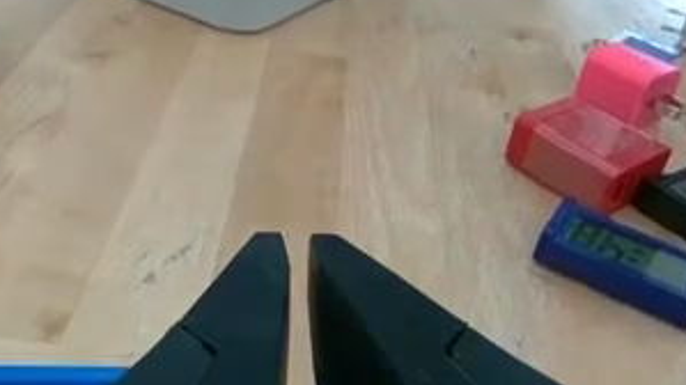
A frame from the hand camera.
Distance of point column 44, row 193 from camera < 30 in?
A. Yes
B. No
A

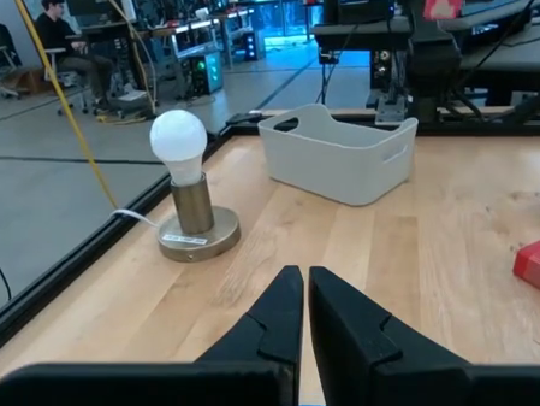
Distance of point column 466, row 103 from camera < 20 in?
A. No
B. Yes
A

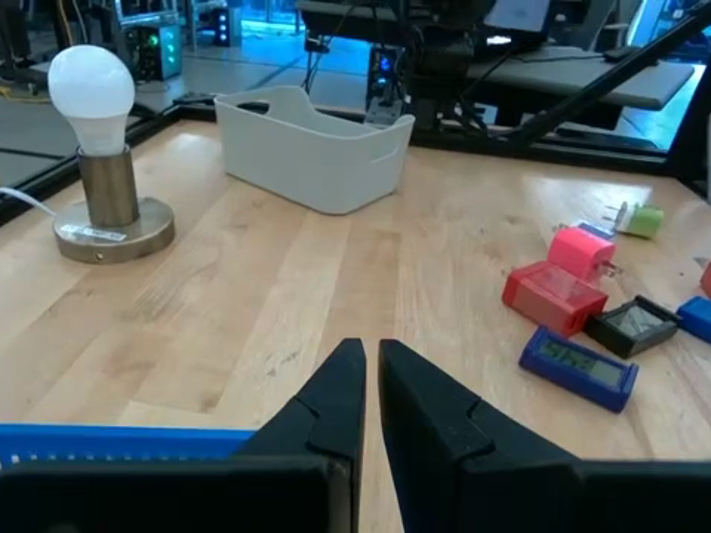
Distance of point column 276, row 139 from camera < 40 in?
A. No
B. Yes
B

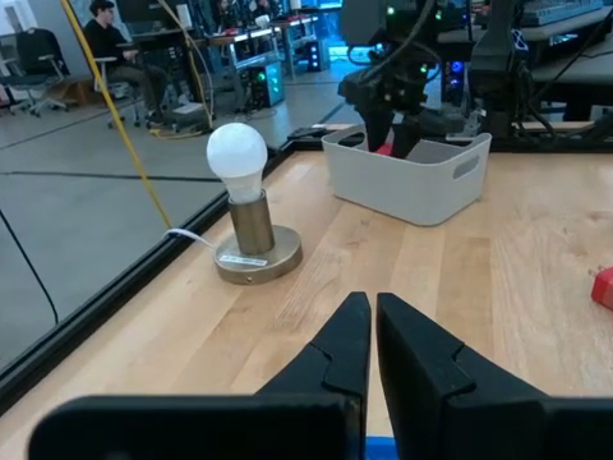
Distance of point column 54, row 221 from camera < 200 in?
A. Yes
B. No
A

